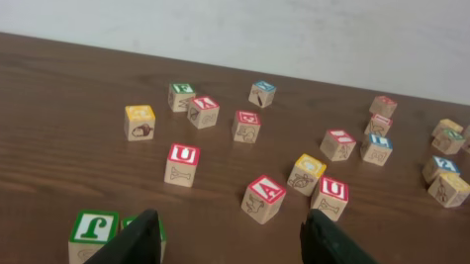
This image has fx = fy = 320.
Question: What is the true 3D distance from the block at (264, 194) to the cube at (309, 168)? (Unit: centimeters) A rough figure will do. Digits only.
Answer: 7

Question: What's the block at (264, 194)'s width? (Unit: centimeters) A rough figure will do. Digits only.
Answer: 4

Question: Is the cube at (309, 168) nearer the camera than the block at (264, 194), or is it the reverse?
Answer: block

